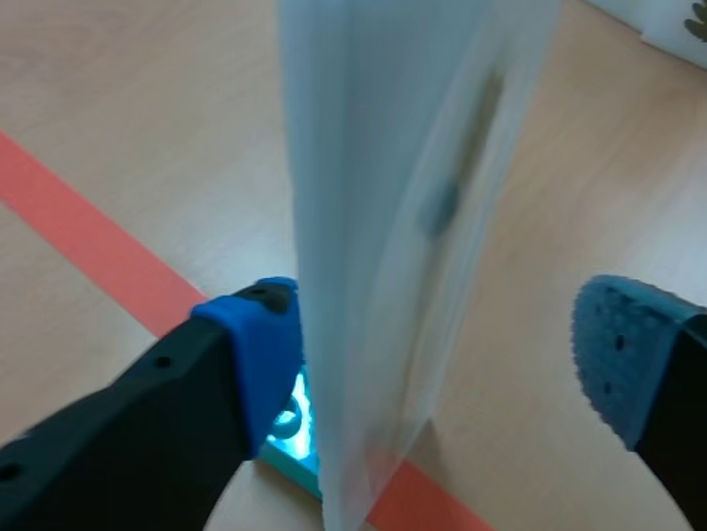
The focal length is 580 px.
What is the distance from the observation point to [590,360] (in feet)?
0.395

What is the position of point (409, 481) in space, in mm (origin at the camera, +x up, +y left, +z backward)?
(-58, -15, -153)

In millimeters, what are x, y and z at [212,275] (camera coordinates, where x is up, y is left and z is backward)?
(-3, 45, -189)

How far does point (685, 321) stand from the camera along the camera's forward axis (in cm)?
9.2

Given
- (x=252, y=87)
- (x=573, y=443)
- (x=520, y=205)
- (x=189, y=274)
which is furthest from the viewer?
(x=252, y=87)

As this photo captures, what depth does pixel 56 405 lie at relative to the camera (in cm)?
16.4

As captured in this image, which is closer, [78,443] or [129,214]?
[78,443]

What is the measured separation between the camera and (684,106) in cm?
24.8

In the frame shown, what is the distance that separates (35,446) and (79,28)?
0.241m

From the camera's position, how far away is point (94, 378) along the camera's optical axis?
169 millimetres

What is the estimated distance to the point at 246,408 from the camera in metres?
0.111

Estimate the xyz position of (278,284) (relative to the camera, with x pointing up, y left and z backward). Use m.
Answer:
(-0.004, 0.016, -0.123)

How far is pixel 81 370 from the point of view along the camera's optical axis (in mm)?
170

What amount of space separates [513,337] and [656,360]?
8.1 cm

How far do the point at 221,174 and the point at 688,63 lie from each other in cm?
23.3

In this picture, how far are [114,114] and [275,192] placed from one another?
75mm

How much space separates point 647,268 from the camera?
0.196m

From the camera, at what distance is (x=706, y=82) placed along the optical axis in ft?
0.853

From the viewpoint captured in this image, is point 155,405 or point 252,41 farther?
point 252,41

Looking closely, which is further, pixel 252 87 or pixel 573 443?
pixel 252 87

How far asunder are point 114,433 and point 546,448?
121 millimetres

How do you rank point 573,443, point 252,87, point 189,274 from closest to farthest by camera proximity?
point 573,443 → point 189,274 → point 252,87

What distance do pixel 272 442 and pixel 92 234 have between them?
0.102 m
